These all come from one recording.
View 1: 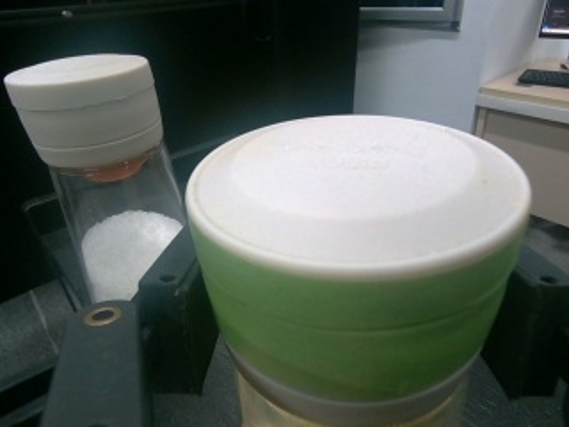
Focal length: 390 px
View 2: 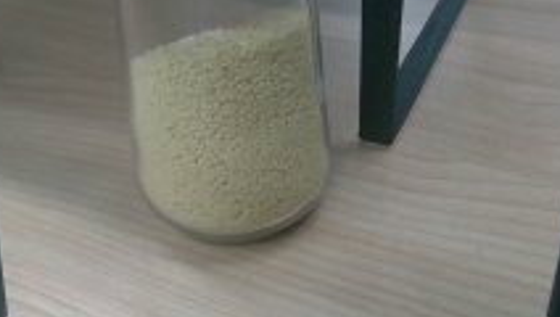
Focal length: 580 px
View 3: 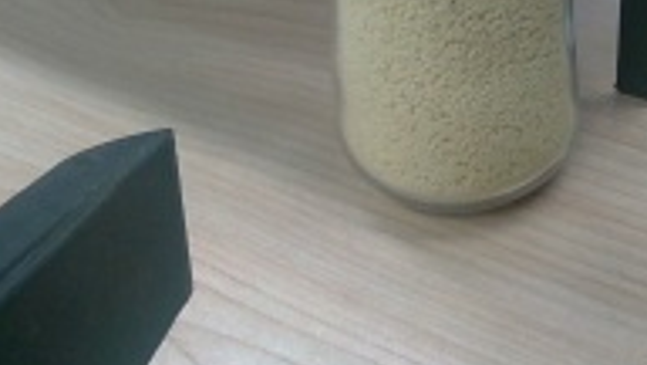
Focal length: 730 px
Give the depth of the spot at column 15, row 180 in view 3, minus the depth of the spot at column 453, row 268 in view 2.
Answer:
0.06 m.
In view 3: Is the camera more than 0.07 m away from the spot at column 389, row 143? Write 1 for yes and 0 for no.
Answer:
1
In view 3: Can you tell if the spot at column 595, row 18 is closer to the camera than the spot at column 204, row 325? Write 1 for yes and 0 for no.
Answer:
0
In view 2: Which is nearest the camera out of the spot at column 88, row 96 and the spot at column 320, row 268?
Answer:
The spot at column 320, row 268.
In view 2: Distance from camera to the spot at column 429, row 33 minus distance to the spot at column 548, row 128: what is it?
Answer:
Approximately 0.05 m.
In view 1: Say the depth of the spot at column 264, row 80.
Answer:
Approximately 1.48 m.
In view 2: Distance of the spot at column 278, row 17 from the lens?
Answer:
Approximately 0.15 m.
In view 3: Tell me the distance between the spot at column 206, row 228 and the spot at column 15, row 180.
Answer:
Approximately 0.07 m.
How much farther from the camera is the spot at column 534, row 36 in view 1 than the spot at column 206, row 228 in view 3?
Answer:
1.10 m.
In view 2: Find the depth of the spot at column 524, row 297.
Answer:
Approximately 0.17 m.
